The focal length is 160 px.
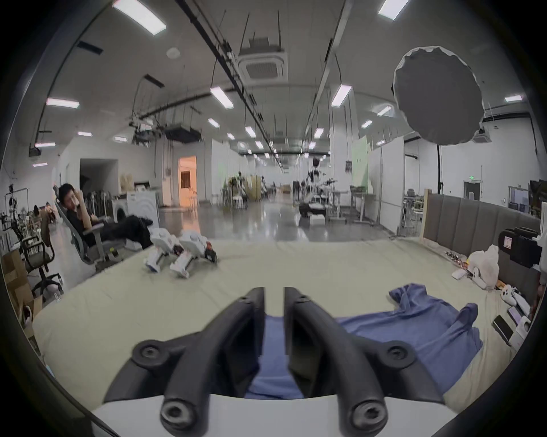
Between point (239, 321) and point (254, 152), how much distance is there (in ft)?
25.569

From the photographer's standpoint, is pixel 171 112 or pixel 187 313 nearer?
pixel 187 313

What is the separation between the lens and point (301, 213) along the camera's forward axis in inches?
164.19

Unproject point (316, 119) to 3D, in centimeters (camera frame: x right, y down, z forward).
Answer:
(182.0, -428.6, 593.9)

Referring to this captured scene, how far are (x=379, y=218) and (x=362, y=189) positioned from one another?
790mm

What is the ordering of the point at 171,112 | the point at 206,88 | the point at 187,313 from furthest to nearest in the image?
the point at 171,112 → the point at 206,88 → the point at 187,313

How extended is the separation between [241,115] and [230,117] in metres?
0.522

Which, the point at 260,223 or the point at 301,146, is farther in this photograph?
the point at 301,146

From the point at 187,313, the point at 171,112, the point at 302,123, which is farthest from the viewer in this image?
the point at 302,123

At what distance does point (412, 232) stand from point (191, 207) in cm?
737.2

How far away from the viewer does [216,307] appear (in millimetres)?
430

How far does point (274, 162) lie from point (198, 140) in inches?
143.00

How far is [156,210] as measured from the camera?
211.8cm

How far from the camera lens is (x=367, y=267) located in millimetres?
649

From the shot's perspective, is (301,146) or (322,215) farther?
(301,146)

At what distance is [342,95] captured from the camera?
3.287 metres

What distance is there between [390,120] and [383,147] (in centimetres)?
490.4

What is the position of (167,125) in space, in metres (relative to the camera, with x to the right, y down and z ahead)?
(-4.624, -4.054, 5.251)

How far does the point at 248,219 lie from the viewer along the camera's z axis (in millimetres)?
4139

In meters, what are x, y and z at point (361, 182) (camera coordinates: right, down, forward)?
(2.165, -0.903, 3.584)

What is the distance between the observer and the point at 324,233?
9.457ft

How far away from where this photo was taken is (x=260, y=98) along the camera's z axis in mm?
5622

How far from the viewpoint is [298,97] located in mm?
5353
